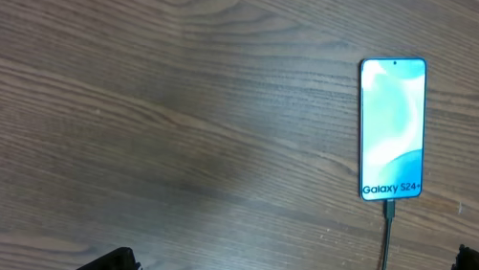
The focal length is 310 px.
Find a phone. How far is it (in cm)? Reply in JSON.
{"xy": [394, 76], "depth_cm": 33.5}
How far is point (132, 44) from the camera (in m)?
0.298
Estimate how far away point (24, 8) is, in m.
0.279
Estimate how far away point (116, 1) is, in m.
0.290
